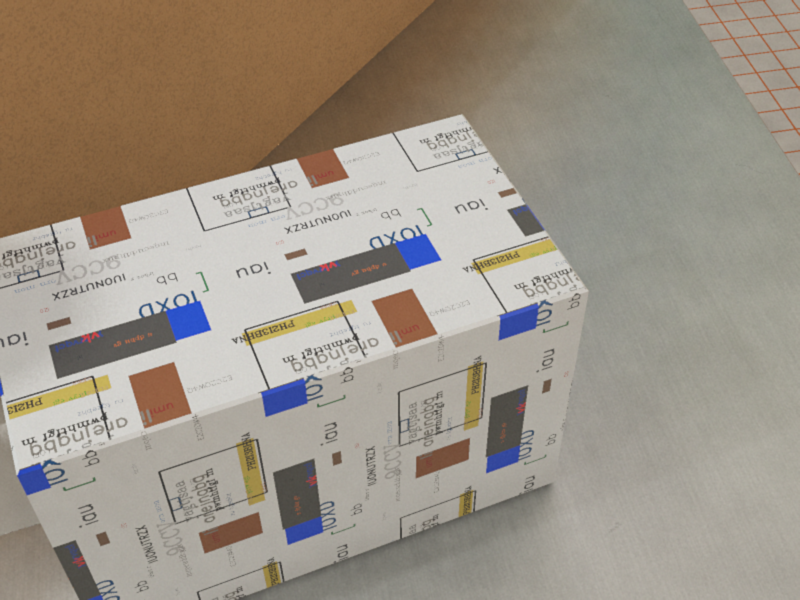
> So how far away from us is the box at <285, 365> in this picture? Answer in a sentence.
The camera is 22.6 cm from the box at <285, 365>.
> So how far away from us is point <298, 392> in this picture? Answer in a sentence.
The camera is 22.6 cm from point <298, 392>.
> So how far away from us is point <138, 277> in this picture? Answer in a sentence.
The camera is 24.3 cm from point <138, 277>.
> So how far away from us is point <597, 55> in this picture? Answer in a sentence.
The camera is 43.4 cm from point <597, 55>.
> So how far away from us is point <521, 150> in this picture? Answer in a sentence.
The camera is 39.5 cm from point <521, 150>.
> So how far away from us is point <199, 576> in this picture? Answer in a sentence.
The camera is 26.2 cm from point <199, 576>.
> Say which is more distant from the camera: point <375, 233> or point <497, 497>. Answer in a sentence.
Point <497, 497> lies farther out.
